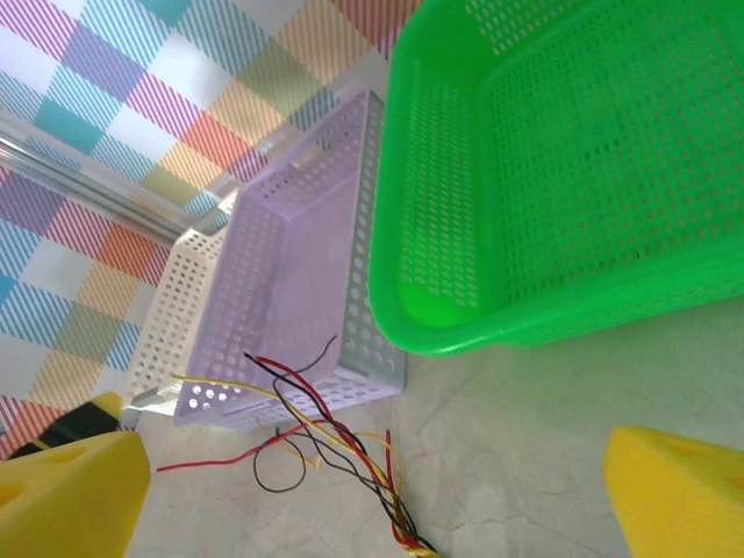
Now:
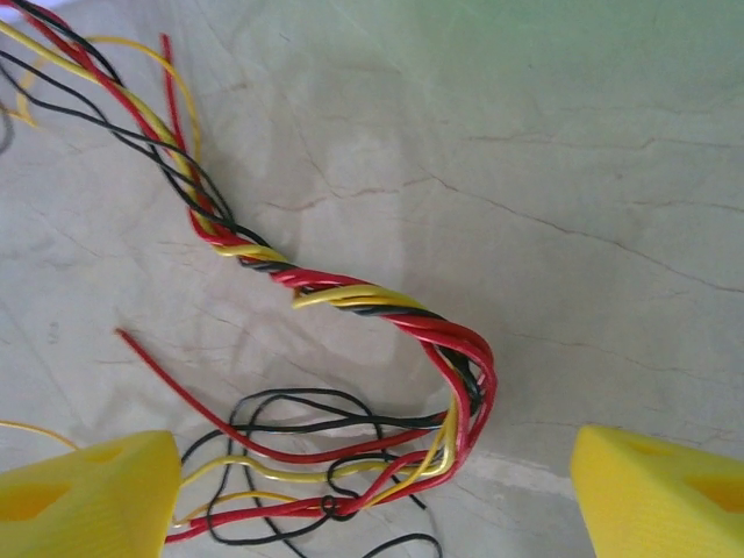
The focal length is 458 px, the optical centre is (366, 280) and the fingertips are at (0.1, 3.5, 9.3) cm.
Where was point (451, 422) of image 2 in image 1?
out of view
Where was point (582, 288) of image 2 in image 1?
out of view
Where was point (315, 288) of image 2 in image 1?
out of view
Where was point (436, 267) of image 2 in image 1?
out of view
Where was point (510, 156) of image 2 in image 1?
[562, 505]
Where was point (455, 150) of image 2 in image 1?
[533, 499]
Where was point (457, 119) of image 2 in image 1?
[532, 481]
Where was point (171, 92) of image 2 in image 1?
[388, 457]
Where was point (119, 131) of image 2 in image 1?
[362, 479]
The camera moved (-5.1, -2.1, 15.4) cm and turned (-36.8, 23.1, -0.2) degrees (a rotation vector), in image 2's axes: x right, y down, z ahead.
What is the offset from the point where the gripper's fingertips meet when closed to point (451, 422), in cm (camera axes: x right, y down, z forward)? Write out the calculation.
Same point in image 1: out of view, so can't triangulate
Depth ~ 12.7 cm
Right of the camera = (x - centre x) * depth / focal length = (451 - 366) * 12.7 / 458 = 2.4 cm
Down from the camera = (y - centre y) * depth / focal length = (422 - 280) * 12.7 / 458 = 3.9 cm
Offset = (right, down, depth) - fingertips = (2.4, 3.9, 12.7) - (0.1, 3.5, 9.3) = (2.3, 0.4, 3.4) cm
Between the fingers? no
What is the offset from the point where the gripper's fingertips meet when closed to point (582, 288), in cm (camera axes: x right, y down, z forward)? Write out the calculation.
Same point in image 1: out of view, so can't triangulate
Depth ~ 13.3 cm
Right of the camera = (x - centre x) * depth / focal length = (582 - 366) * 13.3 / 458 = 6.3 cm
Down from the camera = (y - centre y) * depth / focal length = (288 - 280) * 13.3 / 458 = 0.2 cm
Offset = (right, down, depth) - fingertips = (6.3, 0.2, 13.3) - (0.1, 3.5, 9.3) = (6.2, -3.3, 4.0) cm
Between the fingers? no
